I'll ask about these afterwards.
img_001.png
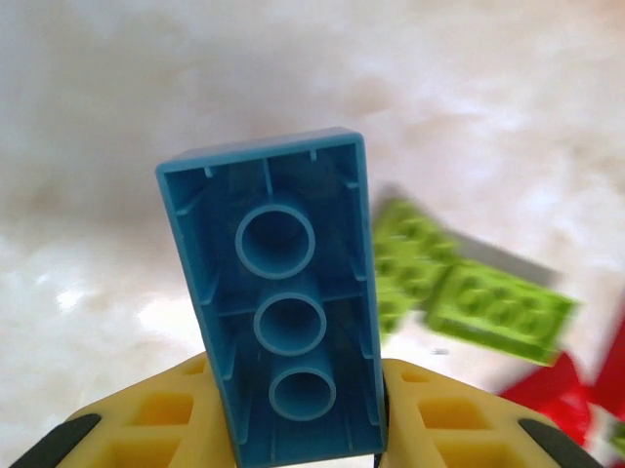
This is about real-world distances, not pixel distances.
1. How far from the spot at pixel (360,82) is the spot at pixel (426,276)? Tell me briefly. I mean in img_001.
Close to 7.4 cm.
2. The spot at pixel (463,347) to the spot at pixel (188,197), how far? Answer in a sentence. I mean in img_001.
I'd say 15.1 cm.
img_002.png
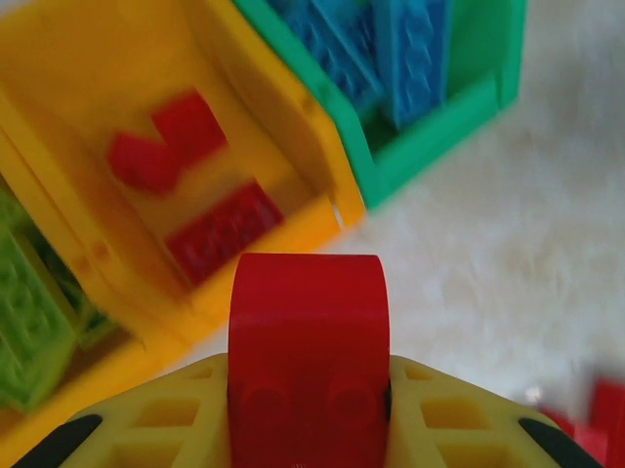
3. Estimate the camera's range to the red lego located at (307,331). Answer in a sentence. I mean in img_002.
It's 7.5 cm away.
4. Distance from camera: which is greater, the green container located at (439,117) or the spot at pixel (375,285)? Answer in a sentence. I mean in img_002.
The green container located at (439,117) is the more distant one.
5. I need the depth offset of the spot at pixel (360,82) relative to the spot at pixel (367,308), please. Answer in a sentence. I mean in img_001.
It's 6.5 cm deeper.
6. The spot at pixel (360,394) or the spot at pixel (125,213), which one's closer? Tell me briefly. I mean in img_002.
Should be the spot at pixel (360,394).
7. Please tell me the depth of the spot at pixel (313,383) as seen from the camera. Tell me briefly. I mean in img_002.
Estimated at 7.6 cm.
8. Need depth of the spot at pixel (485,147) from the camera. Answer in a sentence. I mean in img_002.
Its depth is about 26.2 cm.
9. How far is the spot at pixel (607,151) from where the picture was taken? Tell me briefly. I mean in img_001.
Close to 16.2 cm.
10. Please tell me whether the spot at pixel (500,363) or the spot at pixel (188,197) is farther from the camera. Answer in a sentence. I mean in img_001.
I think the spot at pixel (500,363).
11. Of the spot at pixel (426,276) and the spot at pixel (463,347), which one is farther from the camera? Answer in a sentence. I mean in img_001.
The spot at pixel (463,347) is more distant.
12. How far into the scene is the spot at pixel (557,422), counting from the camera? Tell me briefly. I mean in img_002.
About 22.6 cm from the camera.
